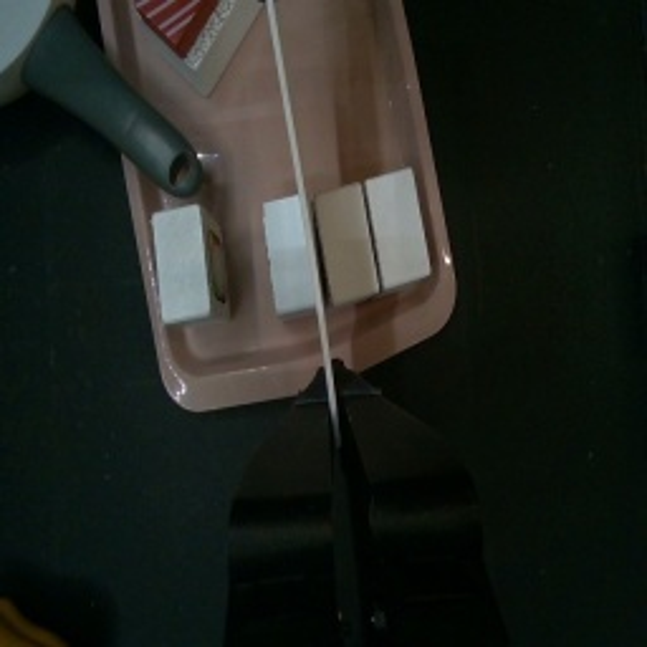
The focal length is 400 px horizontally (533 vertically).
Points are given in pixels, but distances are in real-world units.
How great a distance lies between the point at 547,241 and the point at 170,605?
250 mm

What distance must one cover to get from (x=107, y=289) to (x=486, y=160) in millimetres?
210

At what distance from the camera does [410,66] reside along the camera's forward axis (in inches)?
7.91

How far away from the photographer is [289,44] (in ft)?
0.692

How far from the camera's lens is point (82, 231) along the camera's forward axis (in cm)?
20.8

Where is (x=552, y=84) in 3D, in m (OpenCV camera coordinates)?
(0.124, -0.100, 0.215)

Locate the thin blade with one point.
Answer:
(307, 223)

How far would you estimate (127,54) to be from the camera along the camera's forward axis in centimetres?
20.4

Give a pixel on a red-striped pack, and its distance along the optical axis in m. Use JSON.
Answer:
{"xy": [218, 21], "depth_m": 0.190}

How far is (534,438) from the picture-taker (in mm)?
213

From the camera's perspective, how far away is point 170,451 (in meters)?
0.209

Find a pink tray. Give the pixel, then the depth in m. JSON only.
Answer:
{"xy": [382, 342], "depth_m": 0.200}

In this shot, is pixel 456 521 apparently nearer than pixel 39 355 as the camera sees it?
Yes

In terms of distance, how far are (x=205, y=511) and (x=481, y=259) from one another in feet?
0.588

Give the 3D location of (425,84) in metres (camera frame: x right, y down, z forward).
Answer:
(0.055, -0.099, 0.214)

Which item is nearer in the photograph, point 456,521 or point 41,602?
point 456,521

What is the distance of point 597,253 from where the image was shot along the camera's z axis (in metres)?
0.214

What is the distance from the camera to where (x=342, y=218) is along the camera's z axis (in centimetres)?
17.5

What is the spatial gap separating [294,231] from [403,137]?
0.077 metres
